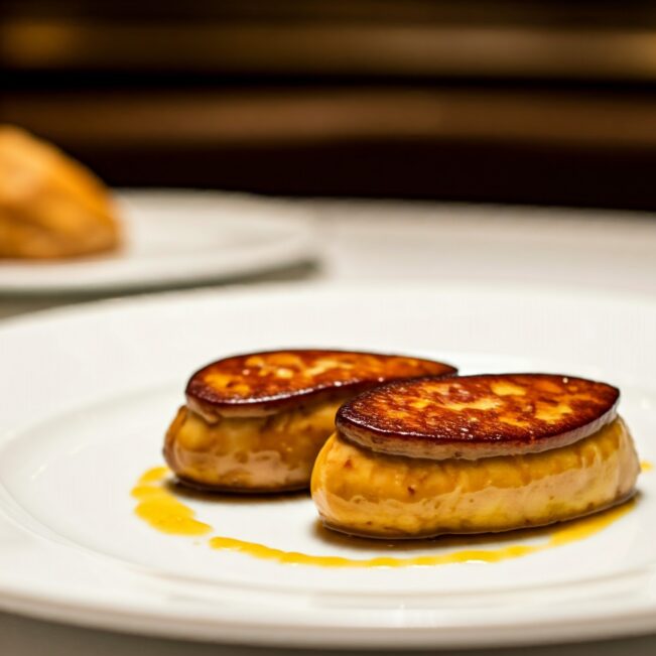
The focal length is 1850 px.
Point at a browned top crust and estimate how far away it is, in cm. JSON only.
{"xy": [477, 414], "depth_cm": 48.8}
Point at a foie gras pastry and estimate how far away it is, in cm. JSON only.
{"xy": [475, 455], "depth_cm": 47.6}
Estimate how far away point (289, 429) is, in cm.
52.2
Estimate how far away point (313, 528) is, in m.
0.50
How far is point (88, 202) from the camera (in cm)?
90.9
